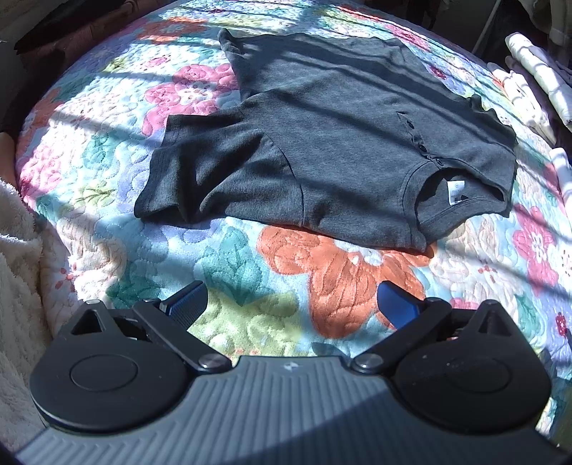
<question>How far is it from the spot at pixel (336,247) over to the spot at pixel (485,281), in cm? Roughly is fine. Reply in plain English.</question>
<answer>The spot at pixel (336,247) and the spot at pixel (485,281) sit about 19 centimeters from each other.</answer>
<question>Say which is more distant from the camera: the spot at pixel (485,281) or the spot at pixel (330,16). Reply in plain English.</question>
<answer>From the camera's viewpoint, the farther of the spot at pixel (485,281) and the spot at pixel (330,16) is the spot at pixel (330,16).</answer>
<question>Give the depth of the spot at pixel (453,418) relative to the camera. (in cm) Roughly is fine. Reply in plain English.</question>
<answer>The spot at pixel (453,418) lies at roughly 4 centimeters from the camera.</answer>
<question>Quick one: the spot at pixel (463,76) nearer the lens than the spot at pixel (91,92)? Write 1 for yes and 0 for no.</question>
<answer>0</answer>
